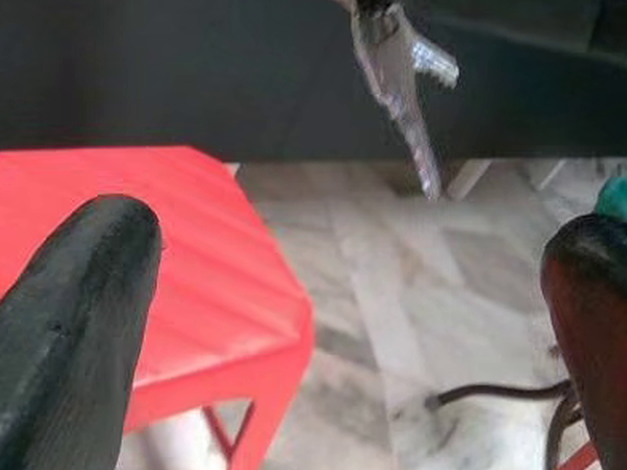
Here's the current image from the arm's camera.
Prompt: From the viewpoint of this shot, is the spot at column 77, row 323 under 6 in away?
Response: Yes

Prompt: From the viewpoint of this shot, is the spot at column 573, row 344 under 8.9 in away?
Response: Yes

Prompt: From the viewpoint of this shot, is the spot at column 111, row 427 under 4 in away?
Response: Yes

Prompt: From the viewpoint of this shot, is the spot at column 13, row 363 under 1 in away?
Response: No

Prompt: From the viewpoint of this shot, is the spot at column 407, row 115 under 3 in away?
Response: No

Prompt: From the viewpoint of this shot, is the spot at column 355, row 397 under 20 in away?
Response: No

